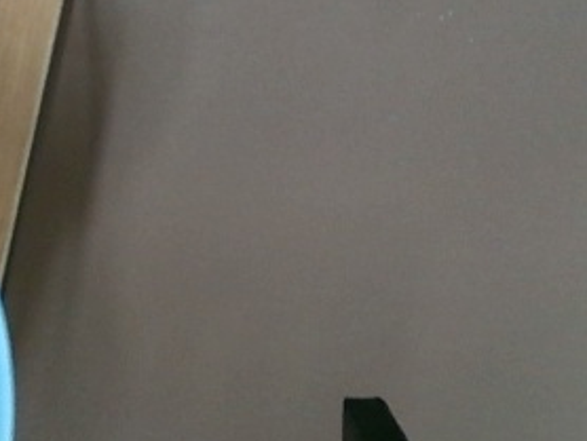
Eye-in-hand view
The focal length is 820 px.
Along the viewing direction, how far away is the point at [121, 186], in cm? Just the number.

34.4

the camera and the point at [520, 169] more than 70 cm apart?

nope

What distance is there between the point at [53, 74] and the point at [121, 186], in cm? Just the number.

5.6

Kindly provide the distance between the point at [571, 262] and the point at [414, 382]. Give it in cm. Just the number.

8.6

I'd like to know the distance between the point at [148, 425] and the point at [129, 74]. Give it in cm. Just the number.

15.4

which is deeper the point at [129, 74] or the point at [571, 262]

point at [571, 262]

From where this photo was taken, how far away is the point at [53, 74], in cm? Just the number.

32.4

